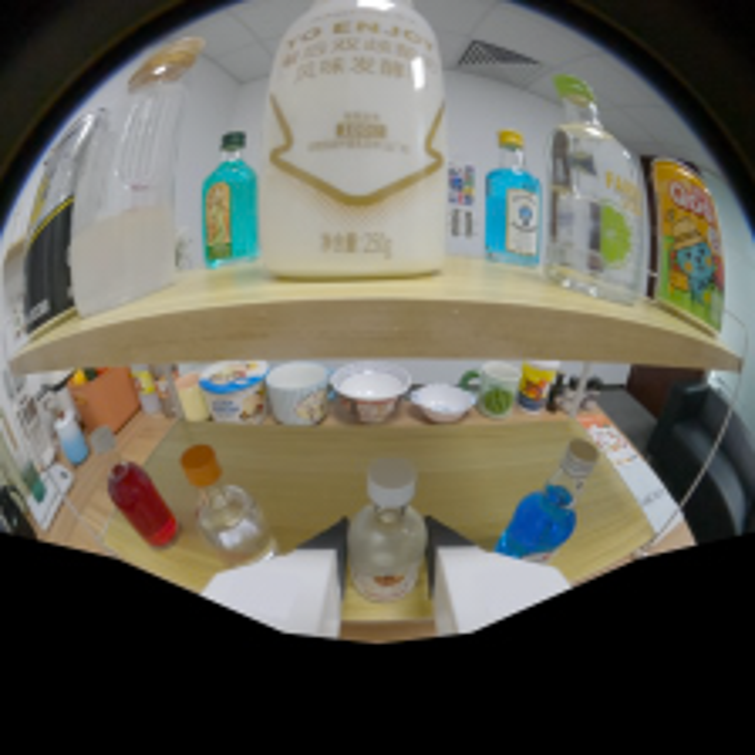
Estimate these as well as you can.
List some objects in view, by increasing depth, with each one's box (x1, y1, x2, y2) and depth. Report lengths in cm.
1. clear bottle with orange cap: [182, 445, 276, 563]; 11.8 cm
2. blue liquid bottle: [495, 442, 600, 563]; 12.2 cm
3. blue liquid bottle: [485, 131, 543, 266]; 13.4 cm
4. blue liquid bottle: [202, 131, 260, 270]; 14.6 cm
5. clear plastic bottle: [152, 364, 182, 418]; 27.0 cm
6. white mug: [266, 361, 330, 425]; 50.0 cm
7. white bowl: [330, 361, 411, 425]; 57.8 cm
8. white bowl: [411, 384, 475, 421]; 60.0 cm

